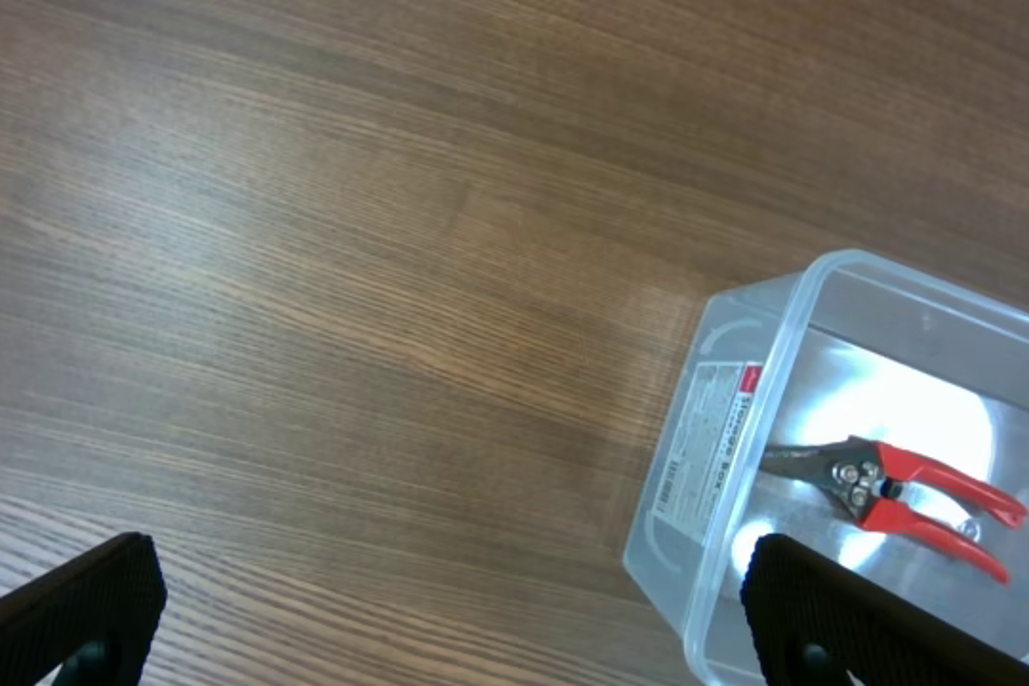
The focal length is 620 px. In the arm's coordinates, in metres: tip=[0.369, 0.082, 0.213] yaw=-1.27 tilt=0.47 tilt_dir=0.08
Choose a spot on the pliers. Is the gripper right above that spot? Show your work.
Pliers: pixel (858, 467)
Going straight down, the gripper lands at: (406, 408)
Error right in the image ≈ 0.253 m
Error up in the image ≈ -0.031 m
Image right, in the arm's axes = (cos(yaw), sin(yaw)) = (cos(-1.27), sin(-1.27)) = (0.296, -0.955)
Image up, in the arm's axes = (-sin(yaw), cos(yaw)) = (0.955, 0.296)
Move = error right × image right + error up × image up = 0.253 × (0.296, -0.955) + (-0.031) × (0.955, 0.296) = (0.045, -0.251) m
Goal = tip + move = (0.369, 0.082) + (0.045, -0.251) = (0.414, -0.169) m
Distance to move = √(0.045² + (-0.251)²) = 0.255 m
Lined up (within 0.02 m)? 0.255 ≥ 0.02, so no
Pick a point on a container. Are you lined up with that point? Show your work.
Container: pixel (852, 349)
Going straight down, the gripper lands at: (406, 408)
Error right in the image ≈ 0.257 m
Error up in the image ≈ 0.034 m
Image right, in the arm's axes = (cos(yaw), sin(yaw)) = (cos(-1.27), sin(-1.27)) = (0.296, -0.955)
Image up, in the arm's axes = (-sin(yaw), cos(yaw)) = (0.955, 0.296)
Move = error right × image right + error up × image up = 0.257 × (0.296, -0.955) + 0.034 × (0.955, 0.296) = (0.109, -0.235) m
Goal = tip + move = (0.369, 0.082) + (0.109, -0.235) = (0.478, -0.153) m
Distance to move = √(0.109² + (-0.235)²) = 0.259 m
Lined up (within 0.02 m)? 0.259 ≥ 0.02, so no
